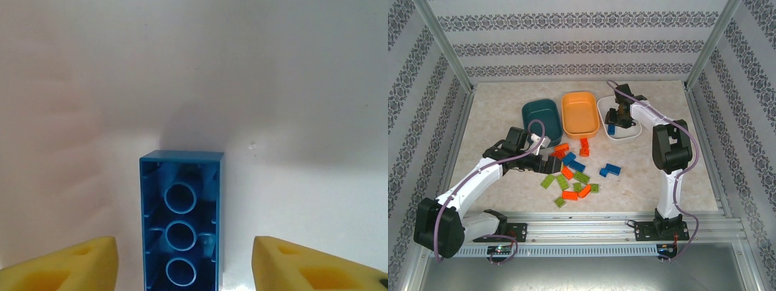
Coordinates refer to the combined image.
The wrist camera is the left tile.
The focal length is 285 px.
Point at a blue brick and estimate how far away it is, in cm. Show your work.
Pixel: (181, 237)
Edges: (142, 231), (219, 232)
Apparent size = sqrt((219 - 142)**2 + (232 - 231)**2) = 77 px
True size ~ 3.1 cm
Distance from the camera = focal length * true size / apparent size = 285 * 3.1 / 77 = 11.5 cm
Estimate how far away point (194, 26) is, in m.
0.12
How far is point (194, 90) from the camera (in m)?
0.12
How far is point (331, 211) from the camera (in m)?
0.12
